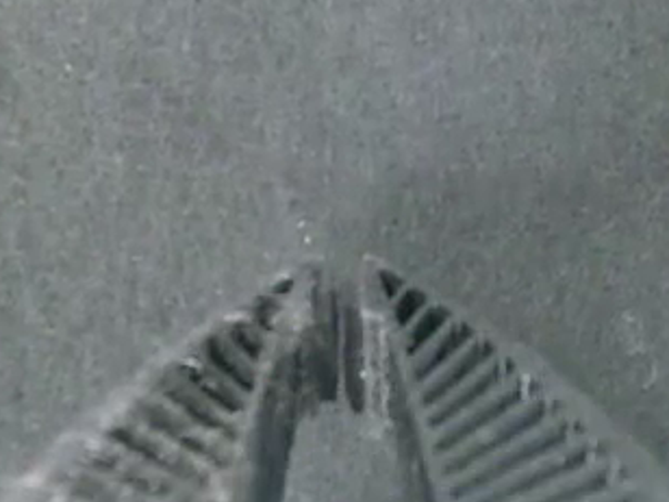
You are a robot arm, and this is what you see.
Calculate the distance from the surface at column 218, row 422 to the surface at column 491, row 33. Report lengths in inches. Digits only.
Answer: 3
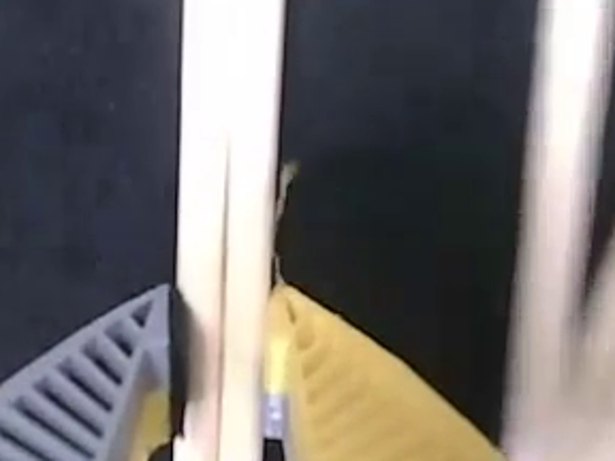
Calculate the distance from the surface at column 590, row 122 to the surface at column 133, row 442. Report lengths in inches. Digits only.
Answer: 3
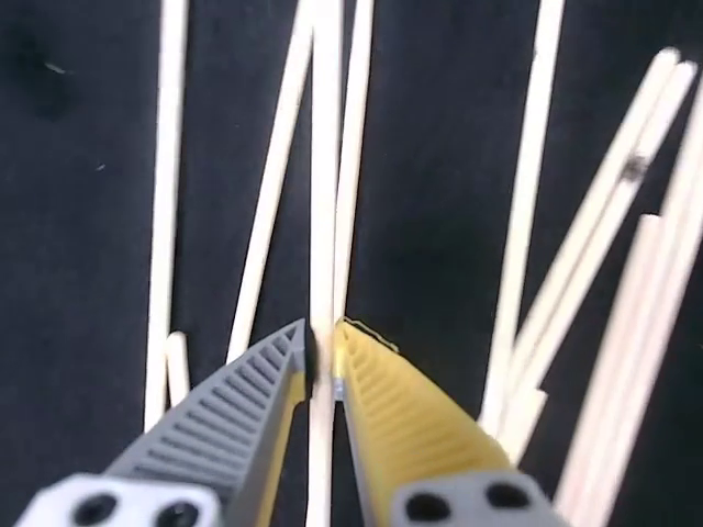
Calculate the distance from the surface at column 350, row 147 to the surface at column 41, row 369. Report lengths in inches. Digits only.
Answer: 5
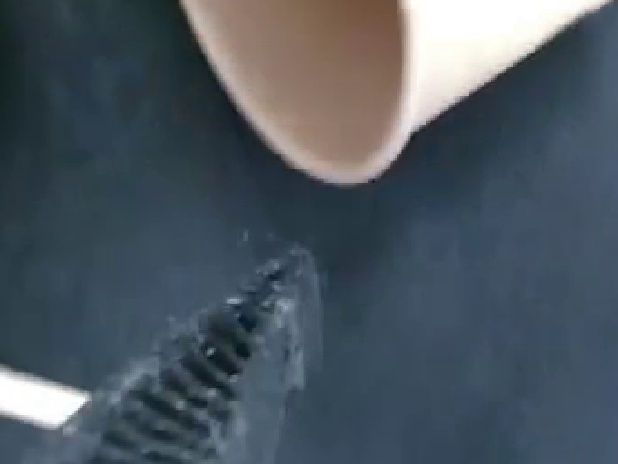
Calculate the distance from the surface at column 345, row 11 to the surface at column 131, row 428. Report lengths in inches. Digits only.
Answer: 3
